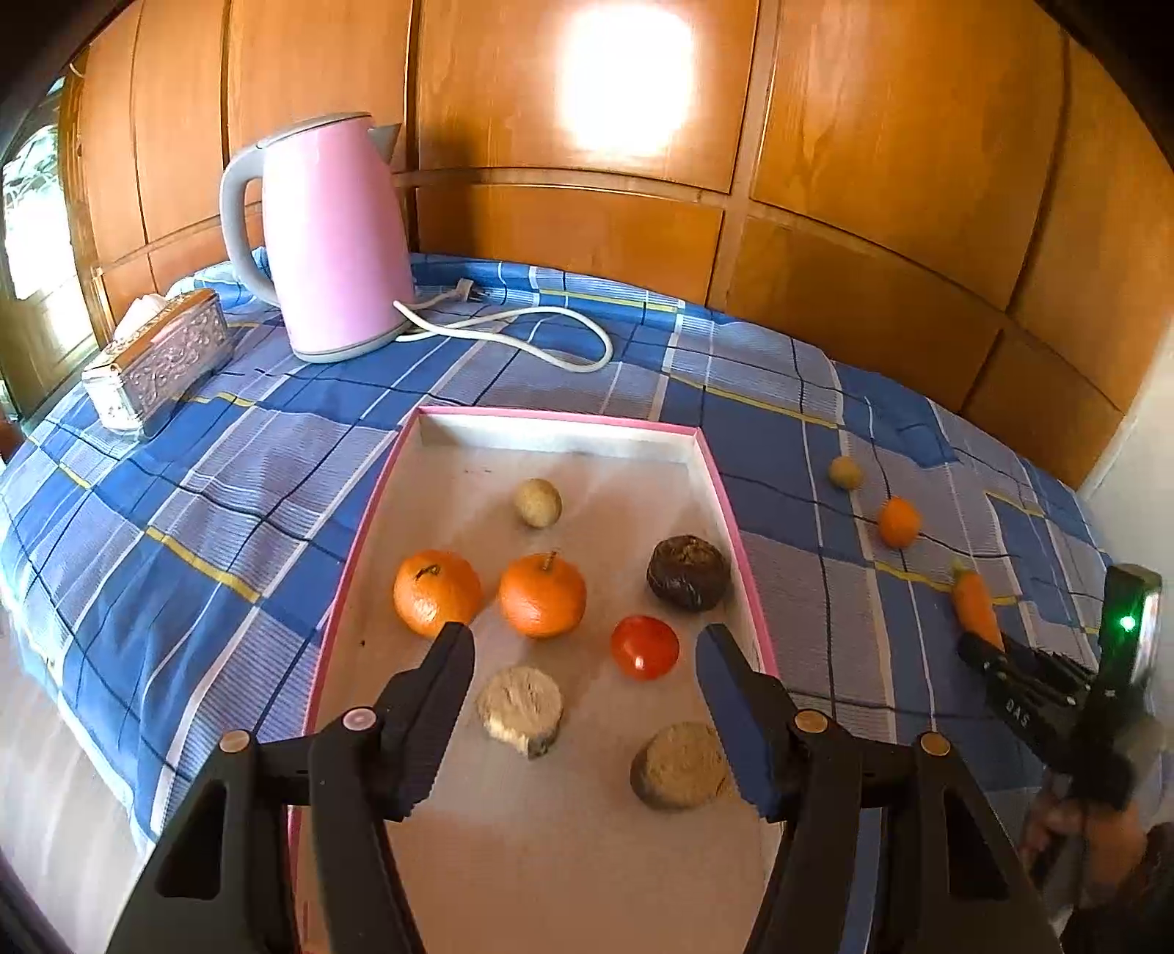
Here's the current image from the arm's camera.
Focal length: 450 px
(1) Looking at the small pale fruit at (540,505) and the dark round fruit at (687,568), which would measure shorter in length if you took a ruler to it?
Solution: small pale fruit
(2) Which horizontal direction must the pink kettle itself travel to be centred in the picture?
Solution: right
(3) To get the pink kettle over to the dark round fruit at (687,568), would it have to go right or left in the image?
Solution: right
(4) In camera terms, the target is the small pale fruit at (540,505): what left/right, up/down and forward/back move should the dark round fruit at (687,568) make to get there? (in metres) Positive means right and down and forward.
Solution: (-0.073, -0.031, +0.024)
